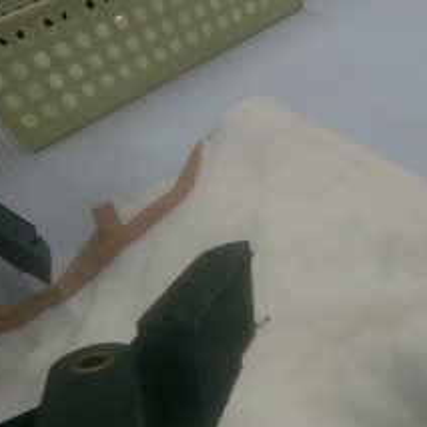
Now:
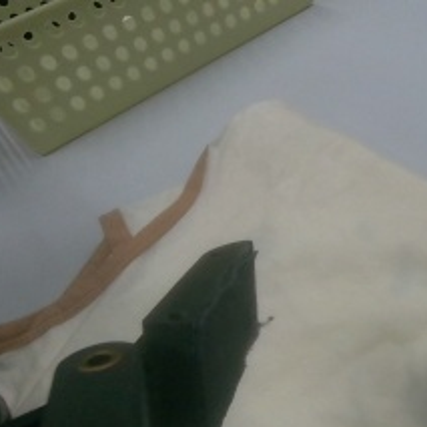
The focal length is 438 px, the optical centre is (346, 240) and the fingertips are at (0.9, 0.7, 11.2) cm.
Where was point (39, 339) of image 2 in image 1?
[34, 321]
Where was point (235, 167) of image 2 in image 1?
[227, 160]
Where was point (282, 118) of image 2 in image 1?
[273, 114]
